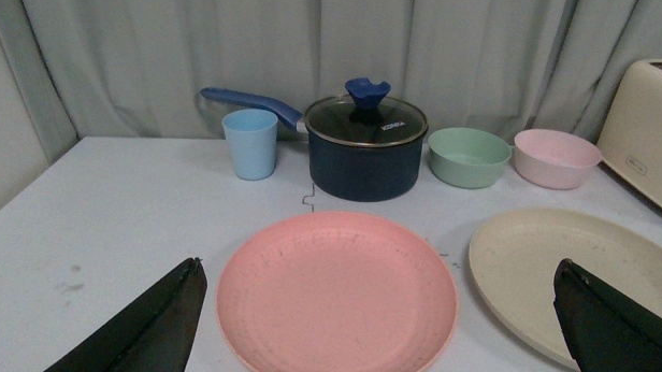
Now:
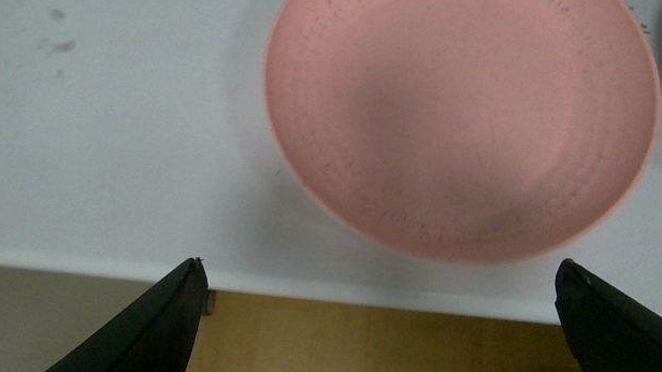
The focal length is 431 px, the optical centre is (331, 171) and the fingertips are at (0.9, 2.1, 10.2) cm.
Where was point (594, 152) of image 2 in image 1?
[431, 332]
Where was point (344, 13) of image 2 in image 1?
[271, 262]
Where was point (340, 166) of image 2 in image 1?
[264, 351]
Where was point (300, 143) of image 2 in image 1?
[237, 337]
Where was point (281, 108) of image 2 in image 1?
[226, 316]
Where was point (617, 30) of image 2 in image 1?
[434, 264]
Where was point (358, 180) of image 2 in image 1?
[276, 359]
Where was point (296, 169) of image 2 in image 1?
[236, 351]
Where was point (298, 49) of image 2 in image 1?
[240, 282]
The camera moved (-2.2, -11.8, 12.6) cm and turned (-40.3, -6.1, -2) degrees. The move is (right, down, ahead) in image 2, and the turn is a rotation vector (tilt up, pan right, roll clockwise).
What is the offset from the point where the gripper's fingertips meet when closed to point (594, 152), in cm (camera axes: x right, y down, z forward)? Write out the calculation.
Same point in image 1: (431, 332)
Lens distortion: small
Without the rotation = (431, 332) rotated by (40.3, 6.1, 2) degrees = (481, 20)
Parallax in y = 20 - 152 = -132 px
Pixels from centre = 20 - 171 = -151 px
Depth = (focal length × move down - pixels from centre × move ahead) / parallax = (431 × (-11.8) - (-151) × 12.6) / (-132) = (-5085.8 - (-1902.6)) / (-132) = -3183.2 / (-132) = 24.1 cm
Right of the camera ≈ 14.9 cm
Down from the camera ≈ -1.1 cm
From the fingertips = (right, down, depth) - fingertips = (14.9, -1.1, 24.1) - (0.9, 2.1, 10.2) = (14.0, -3.2, 13.9) cm
If I closed now, would that point be between the fingertips? no
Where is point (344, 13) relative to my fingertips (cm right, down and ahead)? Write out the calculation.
Same point in image 1: (271, 262)
Lens distortion: small
Without the rotation = (271, 262) rotated by (40.3, 6.1, 2) degrees = (318, -63)
Parallax in y = -63 - 13 = -76 px
Pixels from centre = -63 - 171 = -234 px
Depth = (focal length × move down - pixels from centre × move ahead) / parallax = (431 × (-11.8) - (-234) × 12.6) / (-76) = (-5085.8 - (-2948.4)) / (-76) = -2137.4 / (-76) = 28.1 cm
Right of the camera = (x - centre x) × depth / focal length = (344 - 331) × 28.1 / 431 = 0.8 cm
Down from the camera = (y - centre y) × depth / focal length = (13 - 171) × 28.1 / 431 = -10.3 cm
From the fingertips = (right, down, depth) - fingertips = (0.8, -10.3, 28.1) - (0.9, 2.1, 10.2) = (-0.1, -12.4, 17.9) cm
If I closed now, would that point be between the fingertips? no
